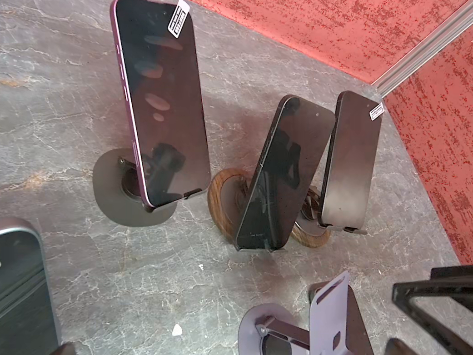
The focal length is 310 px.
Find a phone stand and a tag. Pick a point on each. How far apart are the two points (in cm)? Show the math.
Phone stand: pixel (114, 172), depth ≈ 30.1 cm
Tag: pixel (181, 11), depth ≈ 24.8 cm
Difference in the image plane ≈ 14.1 cm
Depth difference = 30.1 − 24.8 = 5.3 cm
Total distance = √(difference in the image plane² + depth difference²) = √(14.1² + 5.3²) = 15.1 cm
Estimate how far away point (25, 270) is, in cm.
12.2
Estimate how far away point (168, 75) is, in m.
0.24
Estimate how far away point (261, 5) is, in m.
0.58
